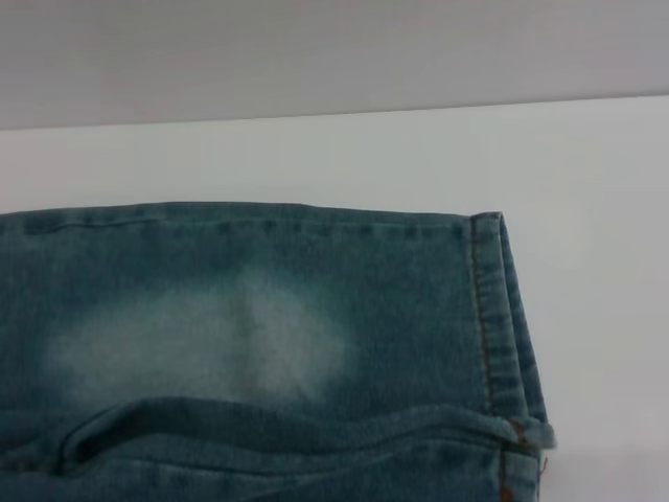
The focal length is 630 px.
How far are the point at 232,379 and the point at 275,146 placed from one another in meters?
0.195

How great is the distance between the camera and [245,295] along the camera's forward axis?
0.370 metres

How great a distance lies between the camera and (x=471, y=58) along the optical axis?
0.433m

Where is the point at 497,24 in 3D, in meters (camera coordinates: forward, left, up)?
(0.412, -0.100, 0.147)

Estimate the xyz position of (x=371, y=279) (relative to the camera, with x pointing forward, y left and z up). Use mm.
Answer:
(366, -17, -16)

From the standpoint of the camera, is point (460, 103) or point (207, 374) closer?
point (207, 374)

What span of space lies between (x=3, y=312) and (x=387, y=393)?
0.776 ft

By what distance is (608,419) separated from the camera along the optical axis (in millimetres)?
301

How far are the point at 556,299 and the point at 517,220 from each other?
0.207 ft

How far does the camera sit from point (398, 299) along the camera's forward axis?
355 millimetres

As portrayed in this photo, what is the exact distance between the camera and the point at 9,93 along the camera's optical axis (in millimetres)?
485

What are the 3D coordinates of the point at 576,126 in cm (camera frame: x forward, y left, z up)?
(44.4, -16.3, 8.8)

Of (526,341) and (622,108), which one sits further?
(622,108)

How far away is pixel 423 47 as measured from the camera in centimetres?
42.8

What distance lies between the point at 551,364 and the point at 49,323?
0.281m

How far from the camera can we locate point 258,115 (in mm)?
485

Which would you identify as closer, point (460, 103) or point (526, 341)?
point (526, 341)

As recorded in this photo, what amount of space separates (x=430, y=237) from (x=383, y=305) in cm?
5.7

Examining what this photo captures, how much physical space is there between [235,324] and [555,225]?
20.0 cm

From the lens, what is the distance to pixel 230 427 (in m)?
0.293

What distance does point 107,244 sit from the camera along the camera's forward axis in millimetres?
410
